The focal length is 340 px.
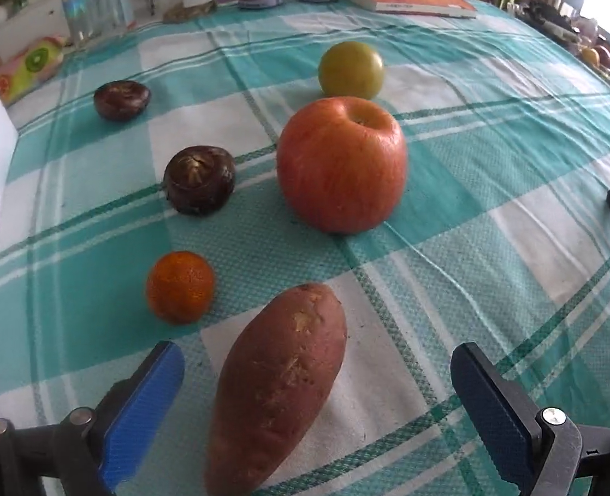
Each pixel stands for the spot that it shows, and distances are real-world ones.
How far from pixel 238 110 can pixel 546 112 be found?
303 mm

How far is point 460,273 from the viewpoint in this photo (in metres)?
0.162

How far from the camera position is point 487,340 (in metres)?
0.142

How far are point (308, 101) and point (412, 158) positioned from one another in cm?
9.0

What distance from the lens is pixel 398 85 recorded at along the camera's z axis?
25.8 centimetres

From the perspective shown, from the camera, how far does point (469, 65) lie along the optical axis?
298 millimetres

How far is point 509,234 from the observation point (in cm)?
17.8

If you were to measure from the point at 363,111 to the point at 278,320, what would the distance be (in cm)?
10.3

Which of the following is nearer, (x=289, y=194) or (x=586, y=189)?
(x=289, y=194)

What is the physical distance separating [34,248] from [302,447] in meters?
0.195

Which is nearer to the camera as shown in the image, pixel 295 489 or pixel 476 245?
pixel 295 489

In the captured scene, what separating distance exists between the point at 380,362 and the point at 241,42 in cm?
32.5

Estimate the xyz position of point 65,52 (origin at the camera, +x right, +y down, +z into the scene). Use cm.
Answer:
(-32.5, -26.3, 31.1)

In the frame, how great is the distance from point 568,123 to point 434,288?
0.283 meters

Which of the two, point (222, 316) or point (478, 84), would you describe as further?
point (478, 84)

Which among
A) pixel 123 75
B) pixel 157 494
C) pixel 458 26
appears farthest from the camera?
pixel 458 26

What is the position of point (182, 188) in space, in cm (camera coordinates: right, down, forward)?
(-6.4, -3.1, 16.6)

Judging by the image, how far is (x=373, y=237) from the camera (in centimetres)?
17.3

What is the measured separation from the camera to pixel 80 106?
24.8 cm

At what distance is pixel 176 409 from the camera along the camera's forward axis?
12.5 centimetres

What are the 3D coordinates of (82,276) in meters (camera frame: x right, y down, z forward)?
(-0.123, 0.015, 0.157)

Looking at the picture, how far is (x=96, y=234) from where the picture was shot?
0.171 m

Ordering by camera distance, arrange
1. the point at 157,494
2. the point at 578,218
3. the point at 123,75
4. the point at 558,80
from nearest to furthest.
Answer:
the point at 157,494
the point at 578,218
the point at 123,75
the point at 558,80
